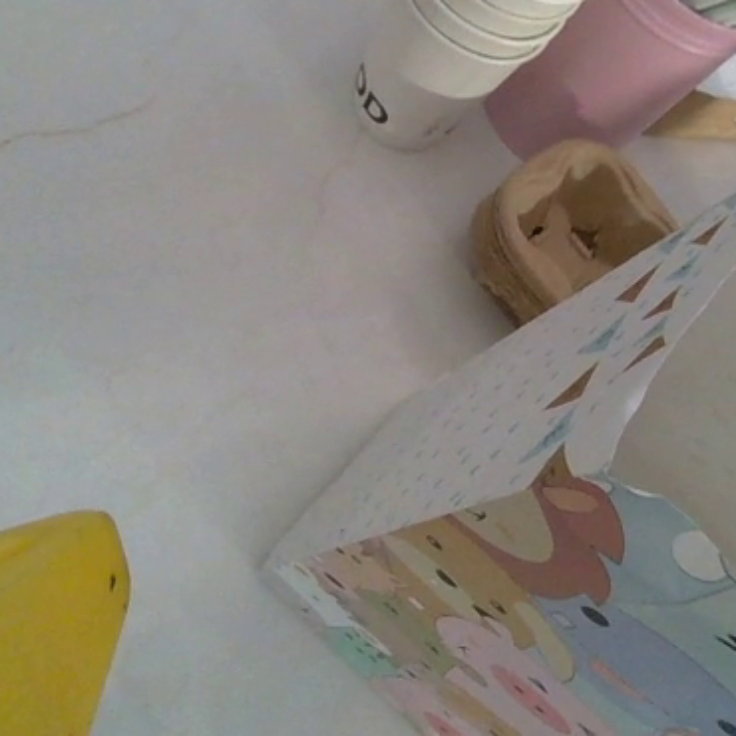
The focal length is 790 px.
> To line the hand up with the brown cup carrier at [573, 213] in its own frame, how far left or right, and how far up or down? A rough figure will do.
right by 7 centimeters, then down by 10 centimeters
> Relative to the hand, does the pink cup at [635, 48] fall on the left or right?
right
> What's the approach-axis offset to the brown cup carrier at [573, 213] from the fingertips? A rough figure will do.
36 centimeters
